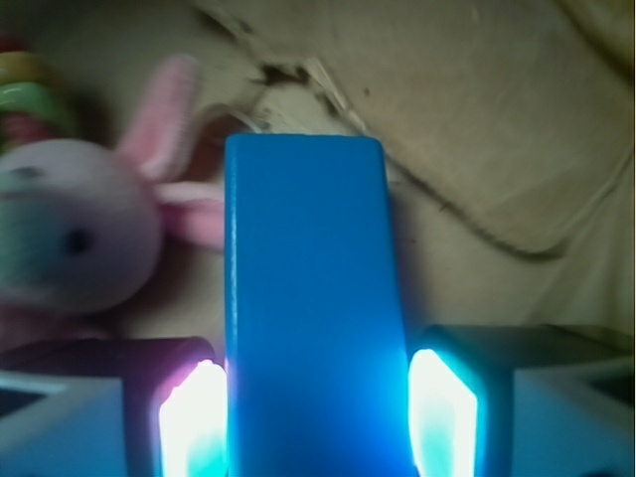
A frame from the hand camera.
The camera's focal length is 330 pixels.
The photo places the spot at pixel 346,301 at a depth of 57 mm.
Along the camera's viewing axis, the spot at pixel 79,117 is 99 mm out.
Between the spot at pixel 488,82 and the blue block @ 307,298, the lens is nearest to the blue block @ 307,298.
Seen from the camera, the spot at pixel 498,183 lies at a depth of 71 mm.
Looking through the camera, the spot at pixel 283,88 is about 91 mm away.
